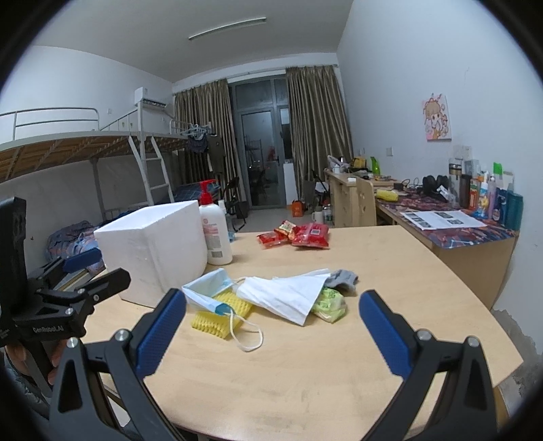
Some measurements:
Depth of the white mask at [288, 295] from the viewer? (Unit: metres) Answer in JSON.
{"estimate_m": 0.29}
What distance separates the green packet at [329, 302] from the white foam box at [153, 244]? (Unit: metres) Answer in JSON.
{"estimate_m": 0.28}
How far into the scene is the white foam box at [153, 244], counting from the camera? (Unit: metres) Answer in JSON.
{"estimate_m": 0.29}
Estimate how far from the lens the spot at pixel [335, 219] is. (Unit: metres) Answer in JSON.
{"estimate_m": 2.65}
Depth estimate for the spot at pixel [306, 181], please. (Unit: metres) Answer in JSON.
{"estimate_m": 3.24}
